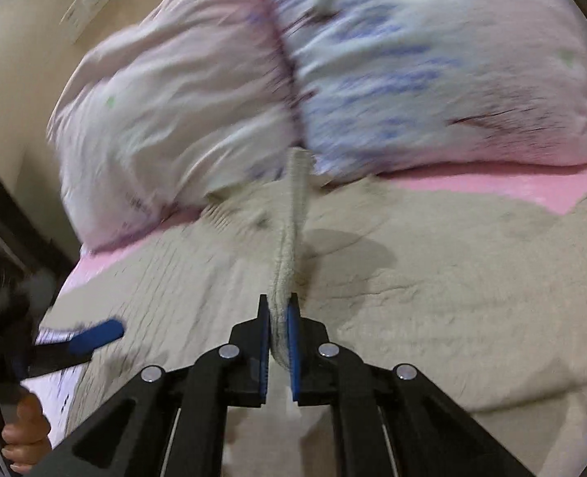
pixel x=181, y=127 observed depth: 9.4 inches
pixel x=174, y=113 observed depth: 9.0 inches
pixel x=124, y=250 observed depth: 14.9 inches
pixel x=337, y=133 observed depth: 9.0 inches
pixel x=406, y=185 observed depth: 8.7 inches
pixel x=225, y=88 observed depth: 8.9 inches
